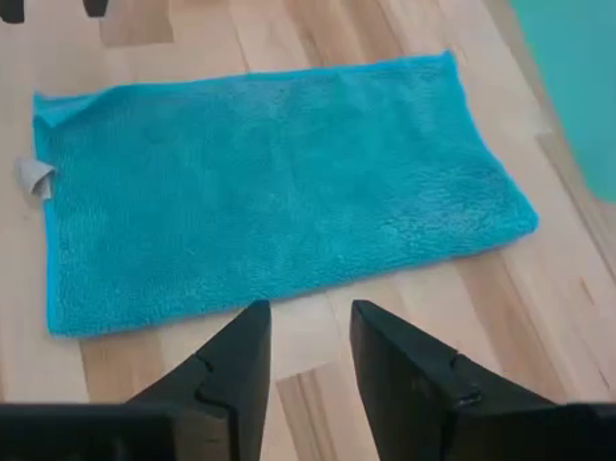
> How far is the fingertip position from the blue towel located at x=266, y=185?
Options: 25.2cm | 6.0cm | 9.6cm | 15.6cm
15.6cm
